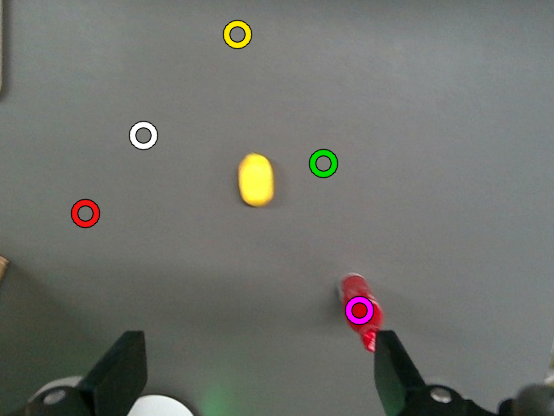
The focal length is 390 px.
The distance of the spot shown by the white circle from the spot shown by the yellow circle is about 9 inches.
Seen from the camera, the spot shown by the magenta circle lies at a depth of 21 inches.
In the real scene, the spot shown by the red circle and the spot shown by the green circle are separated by 16 inches, point to point.
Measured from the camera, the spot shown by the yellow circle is 24 inches away.
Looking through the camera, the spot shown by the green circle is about 25 inches away.
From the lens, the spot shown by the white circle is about 25 inches away.
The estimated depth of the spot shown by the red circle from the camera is 26 inches.
